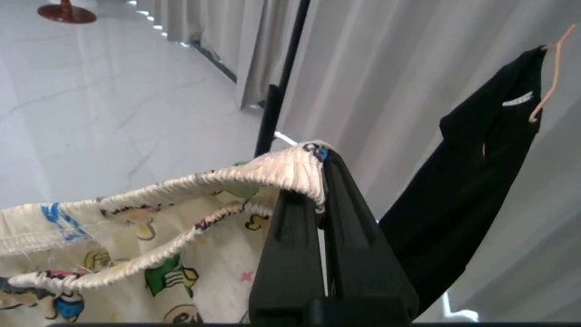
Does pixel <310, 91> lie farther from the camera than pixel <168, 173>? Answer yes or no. Yes.
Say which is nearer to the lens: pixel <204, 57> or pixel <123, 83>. pixel <123, 83>
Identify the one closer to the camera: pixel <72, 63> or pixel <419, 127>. pixel <419, 127>
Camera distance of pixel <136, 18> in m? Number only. 2.70
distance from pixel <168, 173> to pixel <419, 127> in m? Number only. 1.16
